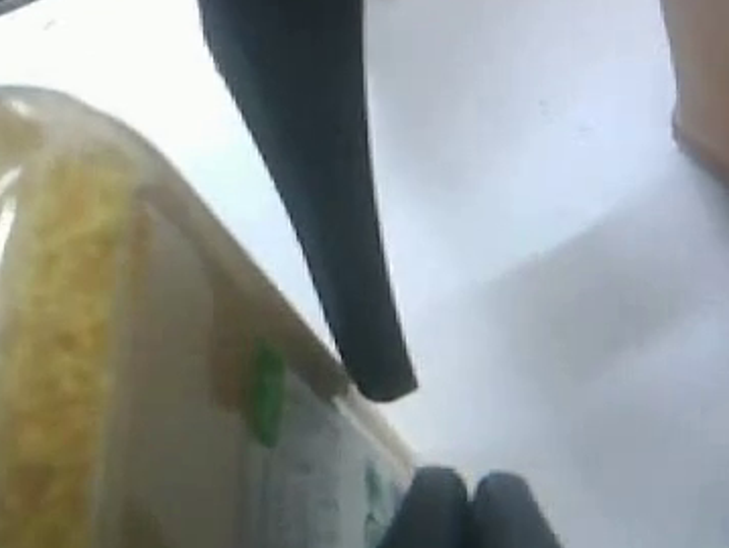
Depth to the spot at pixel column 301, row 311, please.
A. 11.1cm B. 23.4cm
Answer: B
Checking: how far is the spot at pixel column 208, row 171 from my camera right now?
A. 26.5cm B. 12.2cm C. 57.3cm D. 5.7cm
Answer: A
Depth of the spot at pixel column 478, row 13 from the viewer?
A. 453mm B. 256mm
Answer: B
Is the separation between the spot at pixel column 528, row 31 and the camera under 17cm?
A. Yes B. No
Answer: B
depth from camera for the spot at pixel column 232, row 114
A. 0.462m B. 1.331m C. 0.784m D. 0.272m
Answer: D
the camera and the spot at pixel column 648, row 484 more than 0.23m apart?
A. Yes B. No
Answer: B
